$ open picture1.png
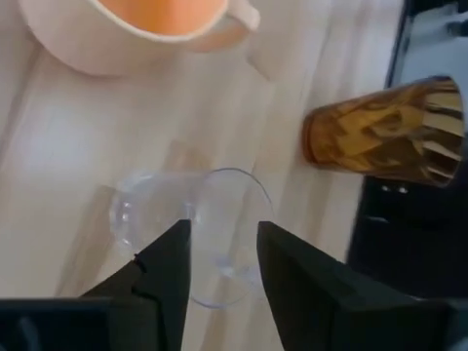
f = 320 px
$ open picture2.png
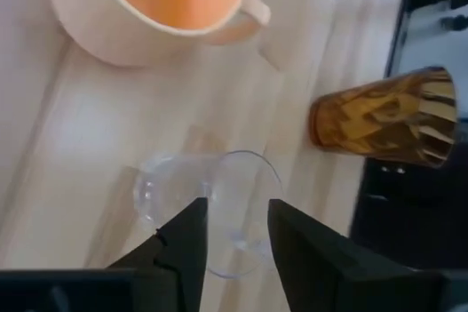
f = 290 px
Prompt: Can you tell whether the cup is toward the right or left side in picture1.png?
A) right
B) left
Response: A) right

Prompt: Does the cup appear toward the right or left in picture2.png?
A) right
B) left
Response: A) right

